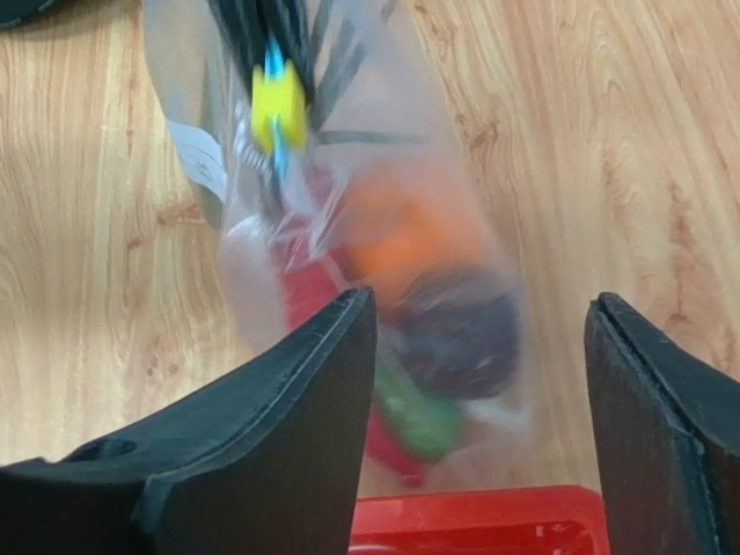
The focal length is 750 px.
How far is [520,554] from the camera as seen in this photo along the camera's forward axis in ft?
1.104

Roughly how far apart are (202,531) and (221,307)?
356mm

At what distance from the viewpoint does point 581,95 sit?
469 millimetres

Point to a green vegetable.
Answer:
(418, 415)

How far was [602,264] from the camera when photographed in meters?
0.416

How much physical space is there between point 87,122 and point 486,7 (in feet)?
0.882

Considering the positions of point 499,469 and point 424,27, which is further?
point 424,27

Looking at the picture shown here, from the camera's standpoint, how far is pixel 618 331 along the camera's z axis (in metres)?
0.116

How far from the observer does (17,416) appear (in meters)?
0.396

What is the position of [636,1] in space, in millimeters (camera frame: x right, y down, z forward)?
(191, -198, 503)

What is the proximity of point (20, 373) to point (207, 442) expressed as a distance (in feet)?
1.180

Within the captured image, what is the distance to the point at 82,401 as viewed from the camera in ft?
1.304

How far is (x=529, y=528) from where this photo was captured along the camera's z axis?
0.293m

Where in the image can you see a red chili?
(302, 291)

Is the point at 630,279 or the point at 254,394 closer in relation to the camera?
the point at 254,394

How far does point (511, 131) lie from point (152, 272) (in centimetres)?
22.6

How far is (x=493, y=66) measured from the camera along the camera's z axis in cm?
48.1

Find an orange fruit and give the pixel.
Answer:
(400, 236)

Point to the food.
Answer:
(418, 306)

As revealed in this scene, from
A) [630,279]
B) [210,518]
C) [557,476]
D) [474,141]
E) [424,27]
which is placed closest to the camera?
[210,518]

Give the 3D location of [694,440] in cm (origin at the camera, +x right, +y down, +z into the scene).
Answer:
(3.4, 1.7, 7.5)
